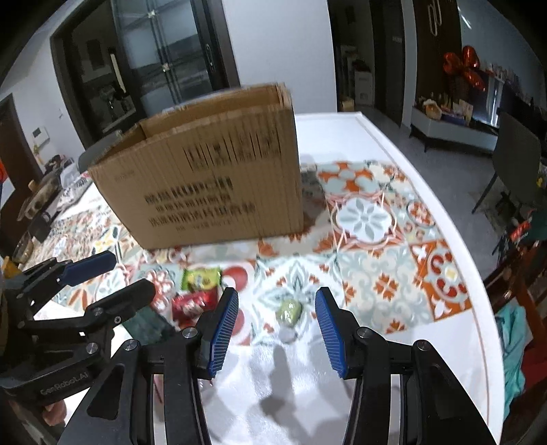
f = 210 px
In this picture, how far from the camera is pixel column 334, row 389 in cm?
14.0
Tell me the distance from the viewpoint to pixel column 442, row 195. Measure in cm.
125.0
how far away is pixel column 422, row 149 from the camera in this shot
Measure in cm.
172.0
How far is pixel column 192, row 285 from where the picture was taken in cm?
21.5
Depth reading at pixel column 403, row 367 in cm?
6.3
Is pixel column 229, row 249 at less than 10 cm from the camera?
No
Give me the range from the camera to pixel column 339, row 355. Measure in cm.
7.0
